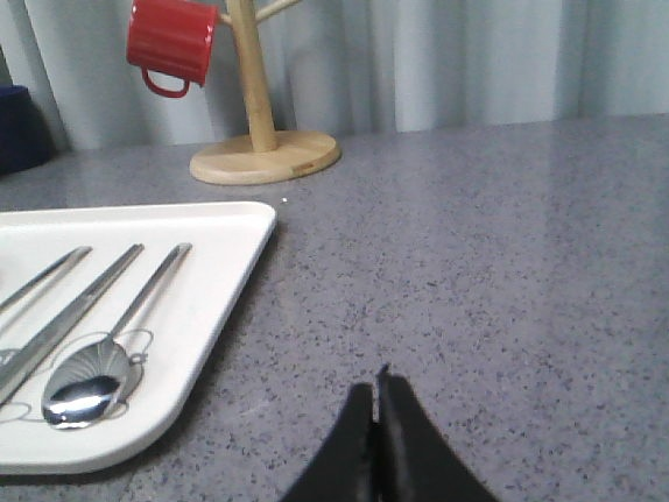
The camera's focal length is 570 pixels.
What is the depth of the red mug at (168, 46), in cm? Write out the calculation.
True size ≈ 6.6 cm
Opposite edges: (128, 38), (209, 55)
Size in pixels = √((209 − 128)² + (55 − 38)²) = 83 px
Depth = focal length × true size ÷ size in pixels = 570 × 6.6 ÷ 83 = 45.3 cm
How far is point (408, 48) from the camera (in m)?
0.611
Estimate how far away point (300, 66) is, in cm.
62.9
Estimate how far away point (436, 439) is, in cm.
8.8
